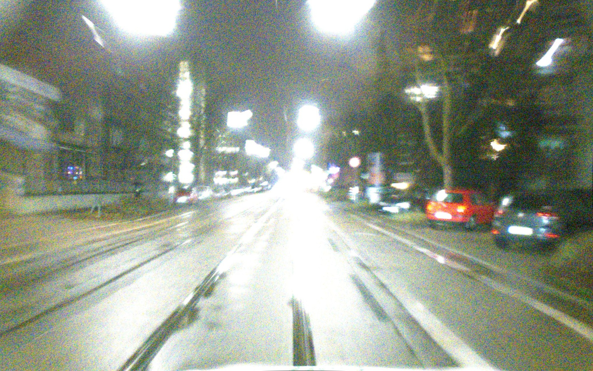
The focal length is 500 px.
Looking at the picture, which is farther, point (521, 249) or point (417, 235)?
point (417, 235)

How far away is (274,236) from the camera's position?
602 inches

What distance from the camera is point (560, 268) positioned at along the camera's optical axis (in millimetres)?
8210

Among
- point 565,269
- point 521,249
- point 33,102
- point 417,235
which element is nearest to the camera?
point 565,269

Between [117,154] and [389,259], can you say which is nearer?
[389,259]

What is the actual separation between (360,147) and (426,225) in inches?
686

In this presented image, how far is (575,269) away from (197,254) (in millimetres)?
7397

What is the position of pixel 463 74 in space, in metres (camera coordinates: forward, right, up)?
(24.36, 7.92, 5.05)

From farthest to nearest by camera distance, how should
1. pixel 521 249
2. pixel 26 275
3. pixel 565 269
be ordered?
1. pixel 521 249
2. pixel 26 275
3. pixel 565 269

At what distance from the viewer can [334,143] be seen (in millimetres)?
36749

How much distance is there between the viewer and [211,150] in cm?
5748

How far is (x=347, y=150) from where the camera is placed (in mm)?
36828

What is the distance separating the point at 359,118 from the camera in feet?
120

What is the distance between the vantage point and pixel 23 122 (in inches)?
1007

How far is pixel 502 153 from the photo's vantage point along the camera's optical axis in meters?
28.1

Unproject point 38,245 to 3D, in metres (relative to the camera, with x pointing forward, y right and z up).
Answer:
(13.45, -7.09, -1.61)

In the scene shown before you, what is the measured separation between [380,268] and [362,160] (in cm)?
2756

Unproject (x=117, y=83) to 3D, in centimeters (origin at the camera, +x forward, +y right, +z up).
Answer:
(6308, -2320, 1193)

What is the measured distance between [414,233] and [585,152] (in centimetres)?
4109

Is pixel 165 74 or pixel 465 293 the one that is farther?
pixel 165 74

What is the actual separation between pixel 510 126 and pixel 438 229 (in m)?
12.4

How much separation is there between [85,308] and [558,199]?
1049 cm

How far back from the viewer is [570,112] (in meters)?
60.5
